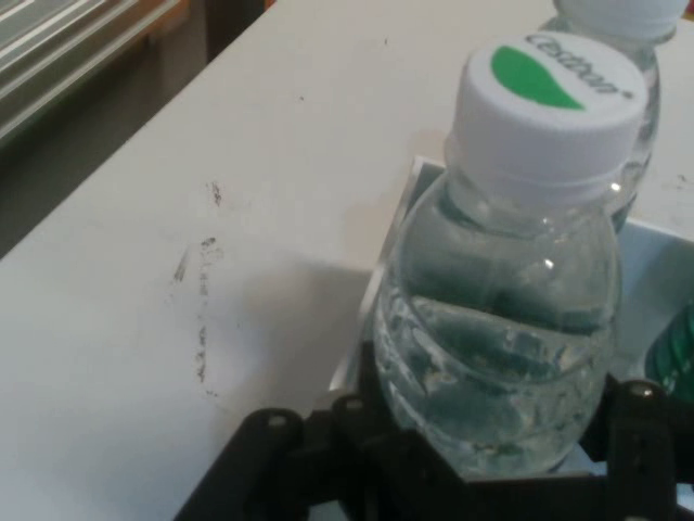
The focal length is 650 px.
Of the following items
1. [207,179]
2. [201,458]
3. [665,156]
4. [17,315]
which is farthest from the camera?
[665,156]

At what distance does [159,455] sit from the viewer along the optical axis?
0.254 meters

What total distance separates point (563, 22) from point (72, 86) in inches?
18.33

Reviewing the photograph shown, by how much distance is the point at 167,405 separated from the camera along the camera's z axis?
268mm

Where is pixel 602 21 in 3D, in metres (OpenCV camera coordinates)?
(0.065, -0.061, 0.170)

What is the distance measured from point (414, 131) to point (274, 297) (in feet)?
0.528

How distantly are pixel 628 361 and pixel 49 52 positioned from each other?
46.1 centimetres

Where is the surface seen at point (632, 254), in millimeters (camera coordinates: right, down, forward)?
(119, -2, 278)

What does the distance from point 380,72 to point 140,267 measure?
22.6 centimetres

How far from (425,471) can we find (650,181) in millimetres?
363

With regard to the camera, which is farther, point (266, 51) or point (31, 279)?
point (266, 51)

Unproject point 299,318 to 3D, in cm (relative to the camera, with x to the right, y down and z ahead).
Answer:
(-2.2, 2.8, 30.5)

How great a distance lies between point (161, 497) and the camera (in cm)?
24.4

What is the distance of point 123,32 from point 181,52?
0.790ft

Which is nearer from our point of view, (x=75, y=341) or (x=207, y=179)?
(x=75, y=341)

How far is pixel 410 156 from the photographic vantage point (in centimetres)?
39.5

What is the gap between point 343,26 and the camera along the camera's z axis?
1.585 ft

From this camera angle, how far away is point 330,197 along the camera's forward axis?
1.190 ft

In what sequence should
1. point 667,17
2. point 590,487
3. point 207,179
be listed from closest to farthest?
1. point 590,487
2. point 667,17
3. point 207,179

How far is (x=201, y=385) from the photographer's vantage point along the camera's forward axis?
0.276m

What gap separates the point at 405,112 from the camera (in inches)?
16.69

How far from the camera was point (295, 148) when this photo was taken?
0.385 m

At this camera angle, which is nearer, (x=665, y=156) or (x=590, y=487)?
(x=590, y=487)
